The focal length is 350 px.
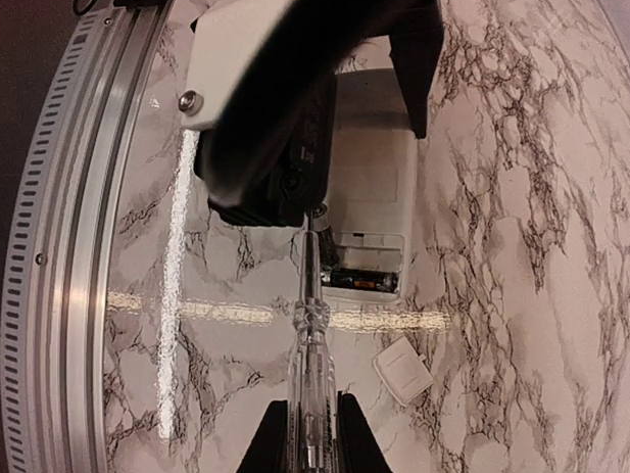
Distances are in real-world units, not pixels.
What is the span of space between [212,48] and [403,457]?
11.92 inches

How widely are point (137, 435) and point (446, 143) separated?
374mm

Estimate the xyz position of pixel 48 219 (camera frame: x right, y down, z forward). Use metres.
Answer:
(-0.244, -0.016, 0.258)

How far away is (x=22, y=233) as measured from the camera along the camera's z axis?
0.830 feet

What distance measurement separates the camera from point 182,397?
24.3cm

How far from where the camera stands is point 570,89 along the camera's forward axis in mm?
343

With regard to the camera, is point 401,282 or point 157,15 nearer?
point 401,282

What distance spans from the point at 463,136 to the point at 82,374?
0.406m

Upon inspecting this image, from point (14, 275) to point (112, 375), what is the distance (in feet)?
0.459

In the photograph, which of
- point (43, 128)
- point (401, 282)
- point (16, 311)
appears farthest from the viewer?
point (43, 128)

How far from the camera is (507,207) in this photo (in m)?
0.298

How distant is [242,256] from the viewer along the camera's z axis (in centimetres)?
26.9

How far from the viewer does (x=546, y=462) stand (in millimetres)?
251

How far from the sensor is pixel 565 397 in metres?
0.265

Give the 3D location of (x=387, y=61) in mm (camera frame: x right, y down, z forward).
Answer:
(74, -175, 319)

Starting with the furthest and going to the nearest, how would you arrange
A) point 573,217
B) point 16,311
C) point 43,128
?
point 573,217 → point 43,128 → point 16,311

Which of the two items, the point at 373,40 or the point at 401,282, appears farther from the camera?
the point at 373,40

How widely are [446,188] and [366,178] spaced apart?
5.88 inches

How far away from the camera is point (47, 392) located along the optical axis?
228mm

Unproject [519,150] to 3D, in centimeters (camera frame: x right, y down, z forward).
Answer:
(21.0, -8.7, 31.2)

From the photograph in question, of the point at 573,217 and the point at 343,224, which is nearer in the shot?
the point at 343,224

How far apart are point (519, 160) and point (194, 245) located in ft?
1.039

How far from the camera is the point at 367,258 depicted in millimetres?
177
